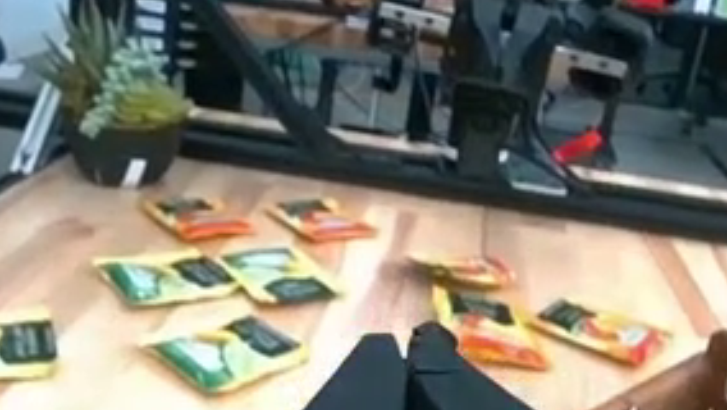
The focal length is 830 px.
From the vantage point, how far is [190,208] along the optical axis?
648 mm

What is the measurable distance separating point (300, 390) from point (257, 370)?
0.027 metres

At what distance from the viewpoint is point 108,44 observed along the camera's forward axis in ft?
2.184

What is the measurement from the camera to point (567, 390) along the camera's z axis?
0.470 metres

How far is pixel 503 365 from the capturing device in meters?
0.487

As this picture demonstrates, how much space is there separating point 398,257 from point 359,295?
0.079m

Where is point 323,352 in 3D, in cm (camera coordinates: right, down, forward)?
(-2.3, 8.4, 47.4)

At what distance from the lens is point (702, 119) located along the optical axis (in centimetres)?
410.2

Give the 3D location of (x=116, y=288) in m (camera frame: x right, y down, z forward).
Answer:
(-0.153, 0.052, 0.509)

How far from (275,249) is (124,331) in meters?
0.152

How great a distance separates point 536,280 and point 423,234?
0.101 metres

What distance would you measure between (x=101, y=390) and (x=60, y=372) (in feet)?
0.088

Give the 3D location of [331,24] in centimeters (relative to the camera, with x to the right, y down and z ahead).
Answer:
(-6.8, -37.0, 173.5)

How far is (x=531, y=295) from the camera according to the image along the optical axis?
1.926 feet

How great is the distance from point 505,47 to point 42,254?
1.092 ft

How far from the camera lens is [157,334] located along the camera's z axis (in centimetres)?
46.6

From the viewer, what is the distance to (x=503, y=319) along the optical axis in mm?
536

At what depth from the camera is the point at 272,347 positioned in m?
0.468
